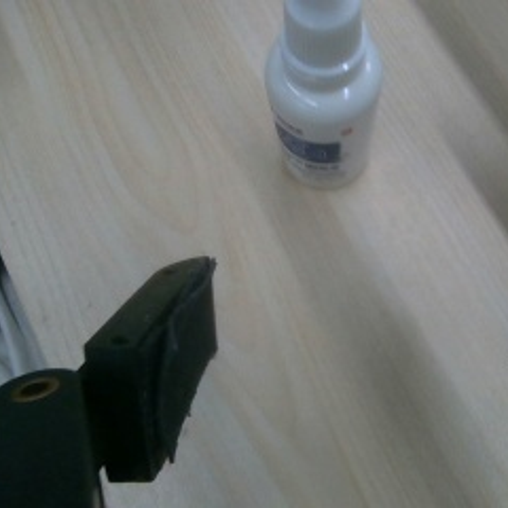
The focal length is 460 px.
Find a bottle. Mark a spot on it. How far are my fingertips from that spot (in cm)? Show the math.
Where the fingertips would meet: pixel (359, 280), depth ≈ 11.2 cm
Bottle: pixel (322, 104), depth ≈ 11.8 cm
Forward = object depth - fingertip depth = 11.8 - 11.2 = 0.6 cm
Right of the fingertips ≈ -0.9 cm
Down from the fingertips ≈ -4.5 cm
Distance = √(forward² + right² + down²) = √(0.6² + (-0.9)² + (-4.5)²) = 4.6 cm
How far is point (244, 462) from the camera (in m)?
0.147
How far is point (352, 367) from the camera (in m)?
0.152
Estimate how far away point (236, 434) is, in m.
0.148
